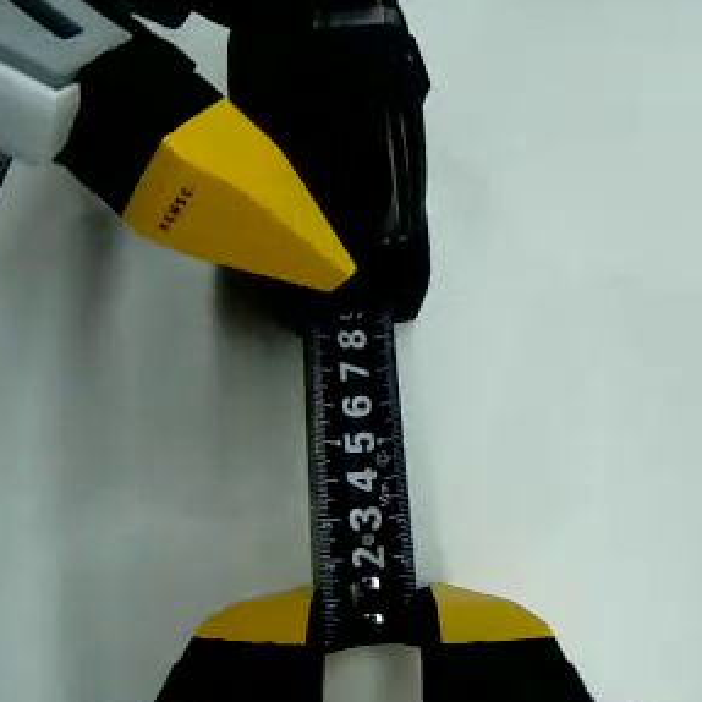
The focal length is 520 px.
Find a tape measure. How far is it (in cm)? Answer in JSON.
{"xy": [360, 522], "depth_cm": 11.7}
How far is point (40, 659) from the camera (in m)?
0.117
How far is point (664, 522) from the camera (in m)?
0.126
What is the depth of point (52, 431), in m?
0.150
